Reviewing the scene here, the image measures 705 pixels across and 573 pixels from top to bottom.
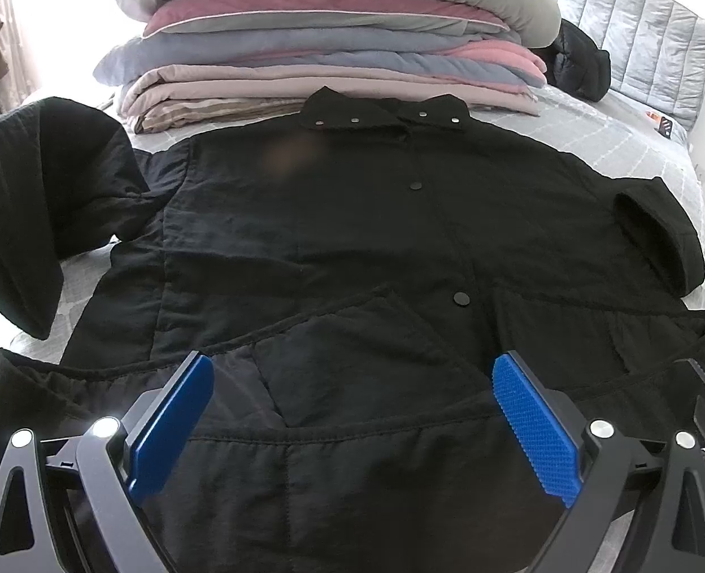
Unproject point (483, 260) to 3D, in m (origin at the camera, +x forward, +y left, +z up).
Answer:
(0.308, -0.122, 0.023)

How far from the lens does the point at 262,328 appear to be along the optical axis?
24.1 cm

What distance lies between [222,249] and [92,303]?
126mm

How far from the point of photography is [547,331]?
259mm

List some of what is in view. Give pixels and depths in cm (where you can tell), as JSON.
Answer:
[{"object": "large black quilted coat", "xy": [354, 250], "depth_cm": 30.1}, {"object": "grey headboard", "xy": [631, 18]}, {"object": "black puffer jacket", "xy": [580, 58], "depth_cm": 77.1}]

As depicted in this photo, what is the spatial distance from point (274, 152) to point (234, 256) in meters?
0.189

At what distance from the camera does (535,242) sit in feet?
1.082

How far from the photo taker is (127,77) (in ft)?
1.543

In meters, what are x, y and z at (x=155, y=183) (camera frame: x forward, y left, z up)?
(0.347, 0.229, 0.115)

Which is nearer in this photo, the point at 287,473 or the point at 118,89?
the point at 287,473

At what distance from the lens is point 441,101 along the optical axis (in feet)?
1.568

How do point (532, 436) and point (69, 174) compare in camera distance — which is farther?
point (69, 174)

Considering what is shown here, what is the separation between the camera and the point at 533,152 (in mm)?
455

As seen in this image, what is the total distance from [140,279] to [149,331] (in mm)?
51

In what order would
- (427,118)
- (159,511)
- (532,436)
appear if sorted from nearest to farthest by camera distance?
1. (532,436)
2. (159,511)
3. (427,118)

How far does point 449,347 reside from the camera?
0.246 metres

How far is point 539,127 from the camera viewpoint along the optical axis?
616 mm

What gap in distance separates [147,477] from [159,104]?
61.1 centimetres
